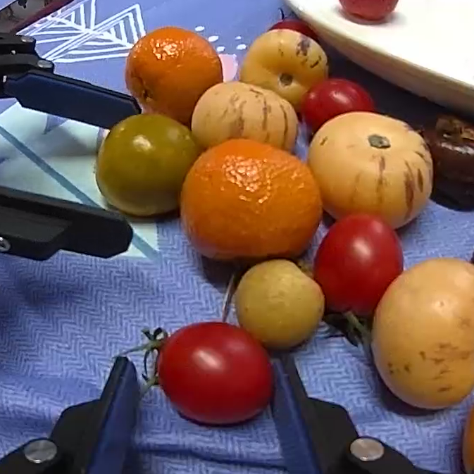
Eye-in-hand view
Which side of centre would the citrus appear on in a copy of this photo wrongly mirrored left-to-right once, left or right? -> Right
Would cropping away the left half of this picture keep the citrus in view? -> No
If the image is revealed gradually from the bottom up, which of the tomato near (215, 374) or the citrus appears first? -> The tomato
